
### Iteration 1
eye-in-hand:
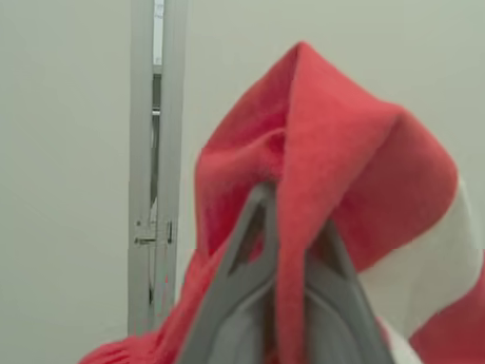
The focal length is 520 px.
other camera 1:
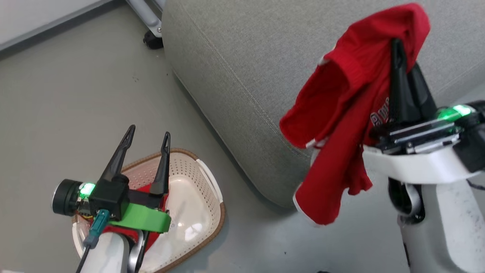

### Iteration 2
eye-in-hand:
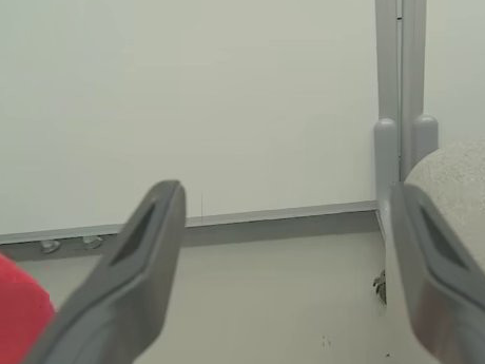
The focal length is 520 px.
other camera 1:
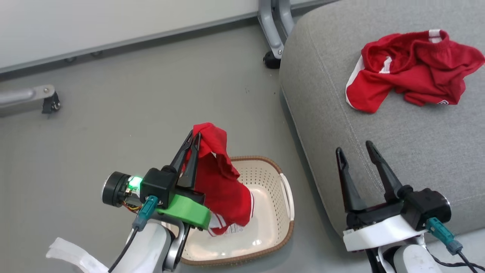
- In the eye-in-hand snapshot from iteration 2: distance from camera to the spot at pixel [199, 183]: 36.6 inches.
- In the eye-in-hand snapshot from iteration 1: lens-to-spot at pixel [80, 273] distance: 33.3 inches.
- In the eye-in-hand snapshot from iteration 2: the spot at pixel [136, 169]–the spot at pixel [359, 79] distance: 16.5 inches.
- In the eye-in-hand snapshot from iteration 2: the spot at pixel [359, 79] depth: 32.3 inches.
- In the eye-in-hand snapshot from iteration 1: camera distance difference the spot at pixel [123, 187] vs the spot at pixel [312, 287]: 29.9 inches.
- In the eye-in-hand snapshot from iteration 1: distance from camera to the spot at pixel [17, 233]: 32.0 inches.
